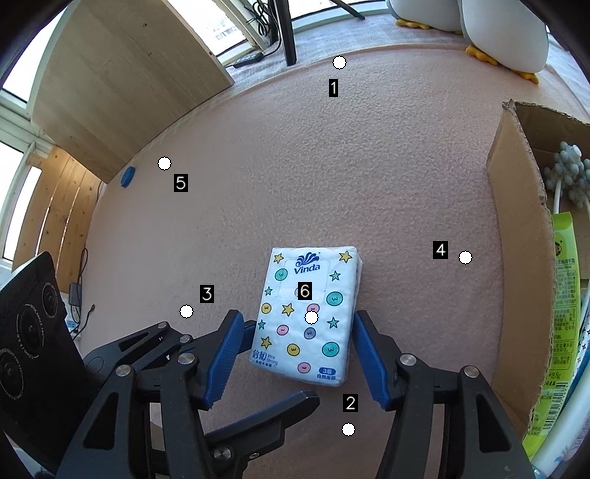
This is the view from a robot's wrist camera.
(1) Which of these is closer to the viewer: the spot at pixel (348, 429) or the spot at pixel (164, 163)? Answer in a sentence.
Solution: It's the spot at pixel (348, 429).
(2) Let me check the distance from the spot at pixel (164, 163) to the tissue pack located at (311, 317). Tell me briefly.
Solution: ~0.351 m
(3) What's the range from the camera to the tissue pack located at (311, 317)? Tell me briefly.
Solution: 0.115 m or so.
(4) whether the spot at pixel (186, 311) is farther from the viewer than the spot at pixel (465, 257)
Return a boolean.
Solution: True
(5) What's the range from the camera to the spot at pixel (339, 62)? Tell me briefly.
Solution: Around 0.200 m.
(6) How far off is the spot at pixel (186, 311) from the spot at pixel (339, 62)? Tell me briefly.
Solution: roughly 0.333 m
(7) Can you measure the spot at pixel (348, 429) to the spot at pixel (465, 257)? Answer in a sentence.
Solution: I'd say 0.133 m.
